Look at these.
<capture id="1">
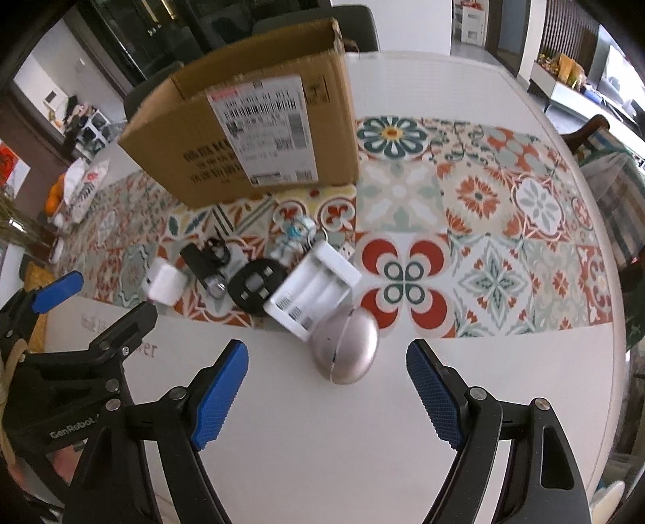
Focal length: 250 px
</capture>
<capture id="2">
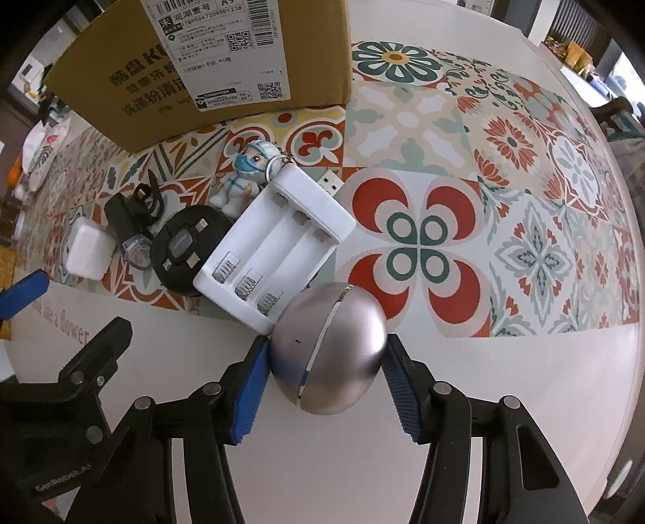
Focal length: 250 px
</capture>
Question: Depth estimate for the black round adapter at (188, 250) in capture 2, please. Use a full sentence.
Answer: The black round adapter at (188, 250) in capture 2 appears at a camera distance of 118 millimetres.

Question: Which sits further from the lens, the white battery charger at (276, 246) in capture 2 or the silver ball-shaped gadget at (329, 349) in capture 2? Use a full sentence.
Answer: From the camera's viewpoint, the farther of the silver ball-shaped gadget at (329, 349) in capture 2 and the white battery charger at (276, 246) in capture 2 is the white battery charger.

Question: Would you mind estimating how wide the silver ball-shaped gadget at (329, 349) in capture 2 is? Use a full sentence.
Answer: Edge to edge, the silver ball-shaped gadget at (329, 349) in capture 2 spans 51 millimetres.

